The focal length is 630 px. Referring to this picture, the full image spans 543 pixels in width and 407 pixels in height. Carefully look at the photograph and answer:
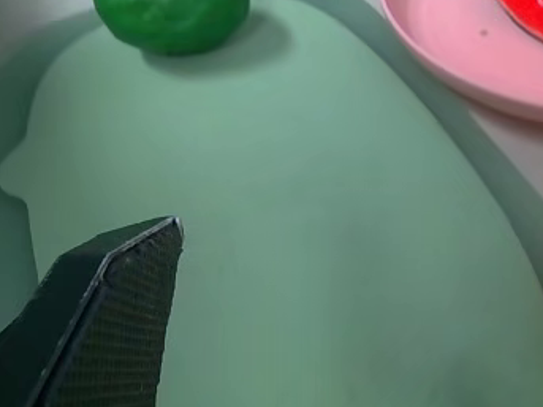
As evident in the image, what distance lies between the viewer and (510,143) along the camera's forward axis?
0.260 m

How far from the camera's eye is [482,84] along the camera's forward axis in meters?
0.257

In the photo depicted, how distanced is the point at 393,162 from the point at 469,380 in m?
0.098

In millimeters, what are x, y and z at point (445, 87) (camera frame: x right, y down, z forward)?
(81, -54, 284)

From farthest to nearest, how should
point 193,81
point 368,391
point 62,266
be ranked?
point 193,81, point 368,391, point 62,266

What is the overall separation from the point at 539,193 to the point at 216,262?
0.130 m

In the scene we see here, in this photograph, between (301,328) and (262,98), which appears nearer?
(301,328)

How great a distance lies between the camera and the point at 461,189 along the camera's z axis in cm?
24.5

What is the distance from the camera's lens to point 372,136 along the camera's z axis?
0.880 ft

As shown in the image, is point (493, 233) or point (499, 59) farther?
point (499, 59)

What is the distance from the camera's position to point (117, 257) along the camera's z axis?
0.079 m

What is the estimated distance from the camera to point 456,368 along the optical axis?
0.199m

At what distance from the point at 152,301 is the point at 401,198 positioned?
0.171m

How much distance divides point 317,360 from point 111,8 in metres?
0.180

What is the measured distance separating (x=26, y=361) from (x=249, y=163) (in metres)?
0.206

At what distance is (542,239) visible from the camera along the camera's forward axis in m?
0.227

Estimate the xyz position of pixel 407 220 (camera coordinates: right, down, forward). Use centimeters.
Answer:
(5.3, 0.7, 23.9)

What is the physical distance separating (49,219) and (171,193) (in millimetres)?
48

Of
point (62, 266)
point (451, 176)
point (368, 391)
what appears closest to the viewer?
point (62, 266)

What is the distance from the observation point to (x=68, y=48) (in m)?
0.328

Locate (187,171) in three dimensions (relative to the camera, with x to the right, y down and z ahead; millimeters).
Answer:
(-35, -13, 267)

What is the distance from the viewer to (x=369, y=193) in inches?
9.79
